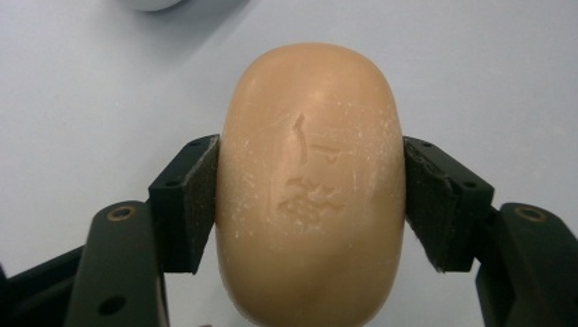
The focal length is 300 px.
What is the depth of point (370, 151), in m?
0.080
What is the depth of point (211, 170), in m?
0.089
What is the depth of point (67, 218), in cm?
18.3
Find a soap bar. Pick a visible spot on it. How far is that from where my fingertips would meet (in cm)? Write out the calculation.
Where the fingertips would meet: pixel (302, 150), depth ≈ 10.8 cm
Soap bar: pixel (311, 173), depth ≈ 7.5 cm
Ahead = object depth - fingertip depth = 7.5 - 10.8 = -3.3 cm
Right of the fingertips ≈ 0.1 cm
Down from the fingertips ≈ 0.7 cm
Total distance = sqrt(ahead^2 + right^2 + down^2) = sqrt((-3.3)^2 + 0.1^2 + 0.7^2) = 3.4 cm
